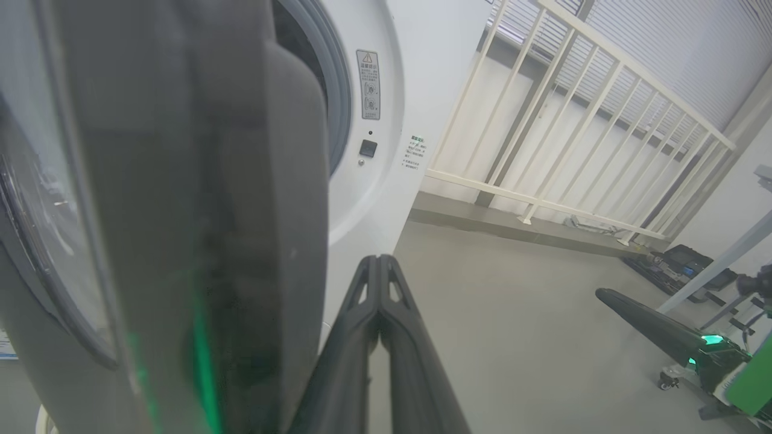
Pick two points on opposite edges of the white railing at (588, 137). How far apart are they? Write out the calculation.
True span ≈ 70.7 cm
Endpoints: (554, 210), (628, 55)
Span in pixels = √((628 - 554)² + (210 - 55)²) = 172 px
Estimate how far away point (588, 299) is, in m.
1.184
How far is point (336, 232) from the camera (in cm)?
44.8
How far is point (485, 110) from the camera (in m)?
1.204
